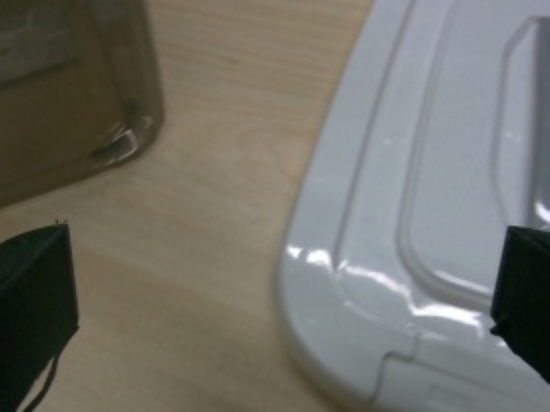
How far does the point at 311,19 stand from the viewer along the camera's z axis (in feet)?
0.729

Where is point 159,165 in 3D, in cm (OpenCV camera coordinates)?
(-4.7, -1.7, 17.3)

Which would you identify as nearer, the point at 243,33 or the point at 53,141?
the point at 53,141

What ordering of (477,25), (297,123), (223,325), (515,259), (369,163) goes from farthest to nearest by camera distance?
1. (477,25)
2. (297,123)
3. (369,163)
4. (223,325)
5. (515,259)

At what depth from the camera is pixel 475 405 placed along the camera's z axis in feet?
0.415

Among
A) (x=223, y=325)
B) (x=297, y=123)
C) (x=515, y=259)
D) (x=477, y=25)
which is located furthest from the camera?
(x=477, y=25)

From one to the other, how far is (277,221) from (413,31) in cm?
12.2

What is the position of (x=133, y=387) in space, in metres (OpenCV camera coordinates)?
(-0.043, 0.055, 0.128)

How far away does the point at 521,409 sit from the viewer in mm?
126

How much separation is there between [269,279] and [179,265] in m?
0.032

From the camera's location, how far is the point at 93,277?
5.77 inches

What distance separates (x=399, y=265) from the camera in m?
0.142

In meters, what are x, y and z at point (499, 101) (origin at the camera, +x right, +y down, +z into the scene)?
(0.092, -0.043, 0.186)

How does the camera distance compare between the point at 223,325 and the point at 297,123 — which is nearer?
the point at 223,325

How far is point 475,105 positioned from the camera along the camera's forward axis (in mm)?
186

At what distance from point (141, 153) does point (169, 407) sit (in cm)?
9.8

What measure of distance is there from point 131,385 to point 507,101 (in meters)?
0.179

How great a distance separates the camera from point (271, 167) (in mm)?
172

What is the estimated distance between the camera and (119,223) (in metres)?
0.158

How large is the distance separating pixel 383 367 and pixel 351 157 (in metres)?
0.071

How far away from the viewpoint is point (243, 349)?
0.441 feet

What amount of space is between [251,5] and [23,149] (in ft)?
0.445

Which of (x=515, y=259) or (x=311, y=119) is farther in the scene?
(x=311, y=119)
